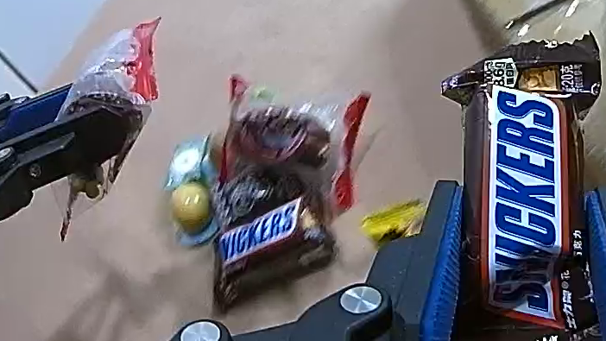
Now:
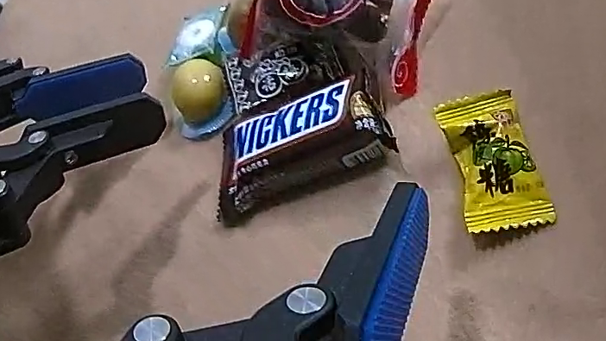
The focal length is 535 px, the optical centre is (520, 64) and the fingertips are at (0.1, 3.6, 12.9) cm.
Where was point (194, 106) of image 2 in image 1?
[190, 221]
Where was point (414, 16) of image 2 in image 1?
[346, 146]
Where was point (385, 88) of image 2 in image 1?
[328, 204]
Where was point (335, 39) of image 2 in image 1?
[288, 168]
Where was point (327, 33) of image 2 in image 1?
[281, 165]
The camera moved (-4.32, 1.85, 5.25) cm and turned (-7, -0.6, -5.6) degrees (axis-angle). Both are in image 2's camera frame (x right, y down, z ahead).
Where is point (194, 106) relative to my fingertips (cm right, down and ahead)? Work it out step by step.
Same point in image 1: (190, 221)
Lens distortion: too large to triangulate
Depth by eye ≈ 18.7 cm
Right of the camera ≈ -13.2 cm
Down from the camera ≈ 1.7 cm
Offset = (right, down, depth) − fingertips = (-13.2, 1.7, 18.7) − (0.1, 3.6, 12.9) = (-13.3, -1.9, 5.8) cm
Between the fingers? no
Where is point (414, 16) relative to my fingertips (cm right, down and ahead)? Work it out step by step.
Same point in image 1: (346, 146)
Lens distortion: too large to triangulate
Depth by eye ≈ 19.6 cm
Right of the camera = (x − centre x) × depth / focal length = (414 − 520) × 19.6 / 535 = -3.9 cm
Down from the camera = (y − centre y) × depth / focal length = (16 − 64) × 19.6 / 535 = -1.8 cm
Offset = (right, down, depth) − fingertips = (-3.9, -1.8, 19.6) − (0.1, 3.6, 12.9) = (-4.0, -5.4, 6.7) cm
Between the fingers? no
